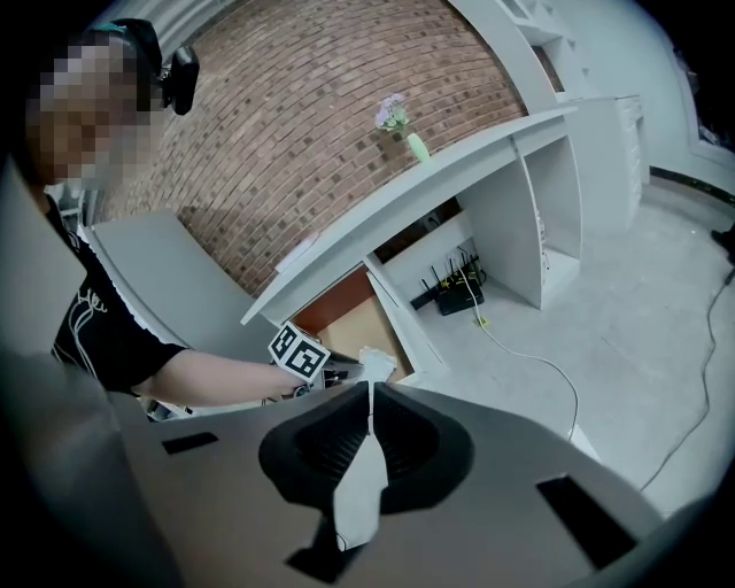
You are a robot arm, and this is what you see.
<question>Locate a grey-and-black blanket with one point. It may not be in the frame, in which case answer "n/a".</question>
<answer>n/a</answer>
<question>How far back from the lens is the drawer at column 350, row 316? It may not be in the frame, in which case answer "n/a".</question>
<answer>560mm</answer>
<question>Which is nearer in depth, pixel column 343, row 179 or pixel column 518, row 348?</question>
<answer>Pixel column 518, row 348</answer>
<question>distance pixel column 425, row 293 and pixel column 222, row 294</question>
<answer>1183mm</answer>
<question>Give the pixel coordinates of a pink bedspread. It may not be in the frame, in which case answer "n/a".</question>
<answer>n/a</answer>
